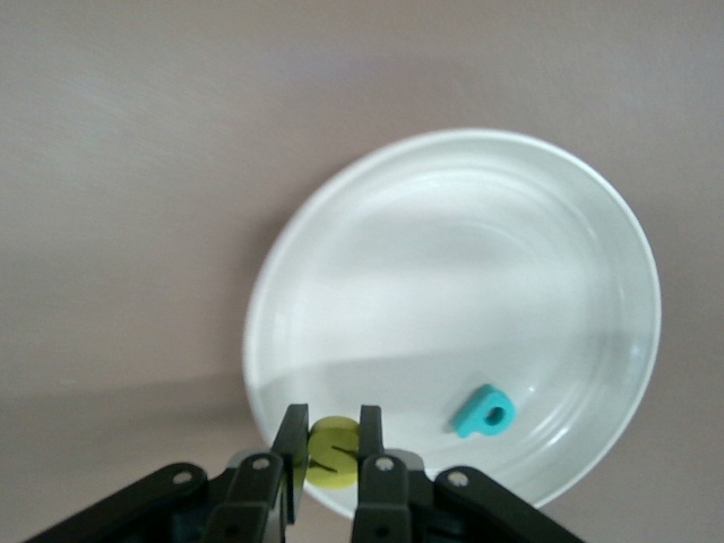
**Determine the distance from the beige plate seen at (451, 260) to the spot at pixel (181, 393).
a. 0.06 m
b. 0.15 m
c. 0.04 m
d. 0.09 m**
b. 0.15 m

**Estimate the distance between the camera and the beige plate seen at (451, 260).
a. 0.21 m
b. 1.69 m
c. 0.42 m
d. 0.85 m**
a. 0.21 m

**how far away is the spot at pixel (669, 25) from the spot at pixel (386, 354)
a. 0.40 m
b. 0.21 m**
b. 0.21 m

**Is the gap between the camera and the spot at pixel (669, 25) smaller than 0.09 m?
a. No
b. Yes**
a. No

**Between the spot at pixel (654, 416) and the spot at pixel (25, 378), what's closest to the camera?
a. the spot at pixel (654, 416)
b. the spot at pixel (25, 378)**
b. the spot at pixel (25, 378)

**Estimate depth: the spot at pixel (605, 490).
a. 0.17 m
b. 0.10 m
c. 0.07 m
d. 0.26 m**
d. 0.26 m

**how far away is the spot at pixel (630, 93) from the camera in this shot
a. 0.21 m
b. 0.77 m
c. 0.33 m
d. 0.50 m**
a. 0.21 m

